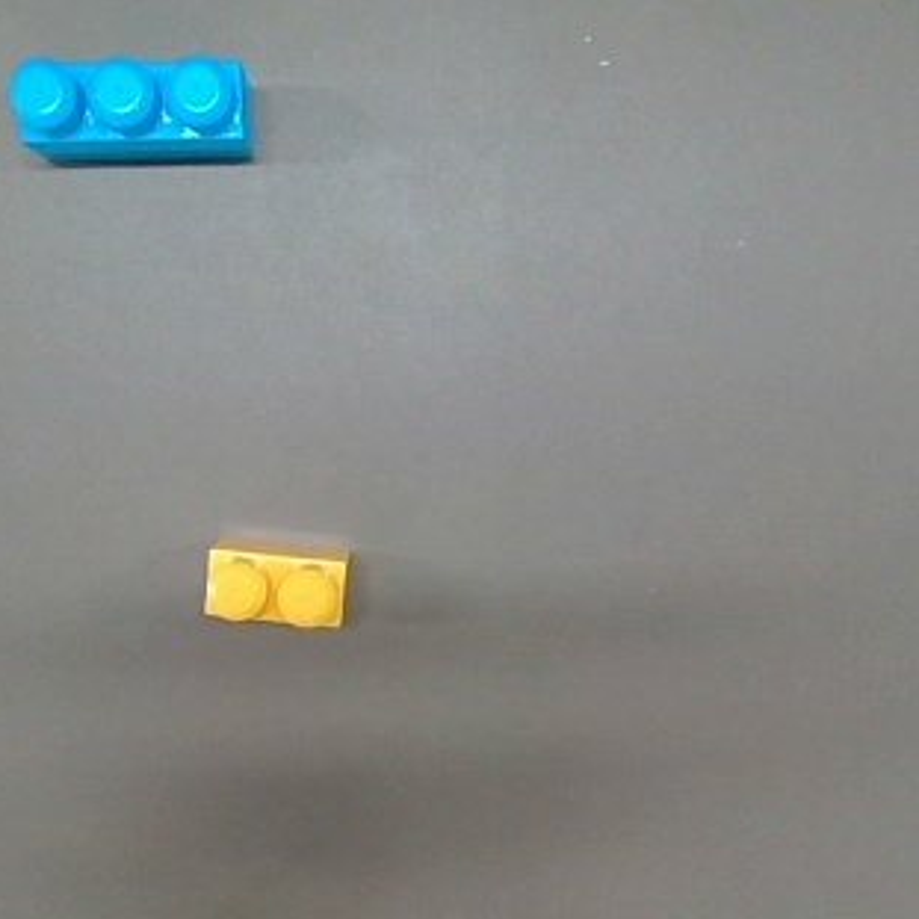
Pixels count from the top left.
which way would the blue three-stud brick at (84,110) have to go, left or right, to be in the middle of the frame horizontally?
right
Which way across the photo must the blue three-stud brick at (84,110) be dragged so that it reaches the yellow block at (252,580)? Answer right or left.
right
Is the yellow block at (252,580) too wide for the robot's fingers, which open to 6 cm? (yes/no)
No
